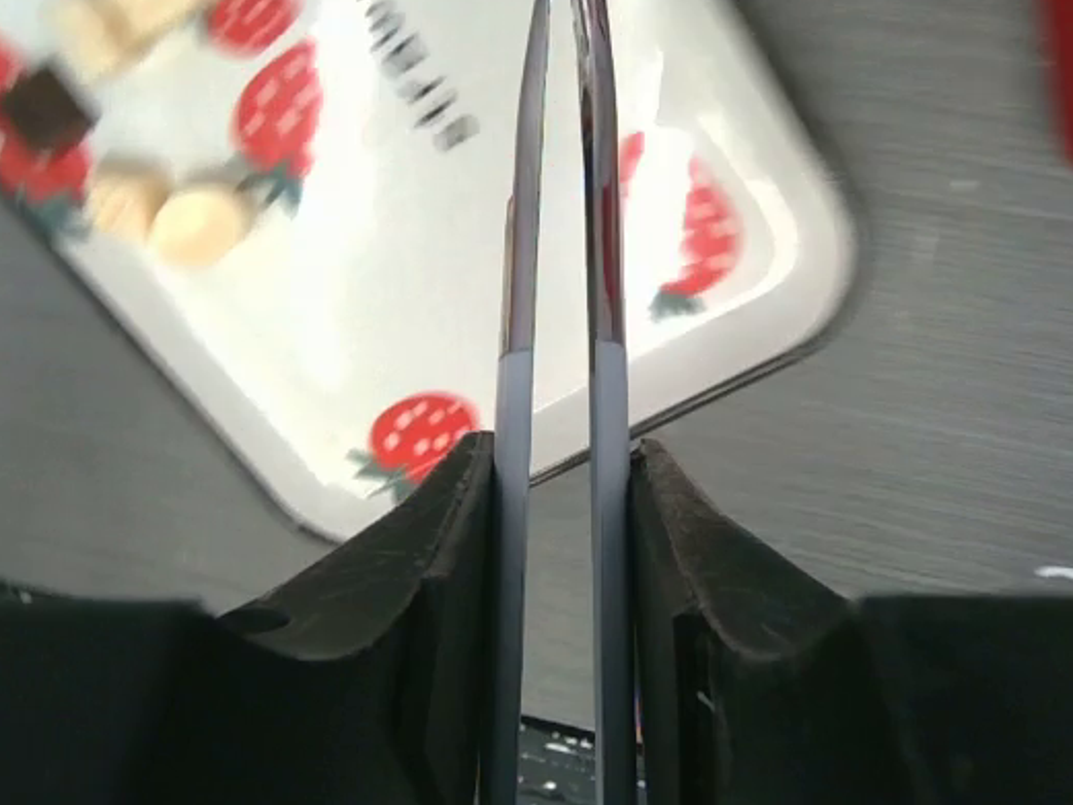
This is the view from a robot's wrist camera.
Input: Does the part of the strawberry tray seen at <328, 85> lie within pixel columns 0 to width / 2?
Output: Yes
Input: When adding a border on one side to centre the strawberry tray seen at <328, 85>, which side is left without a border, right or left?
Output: Right
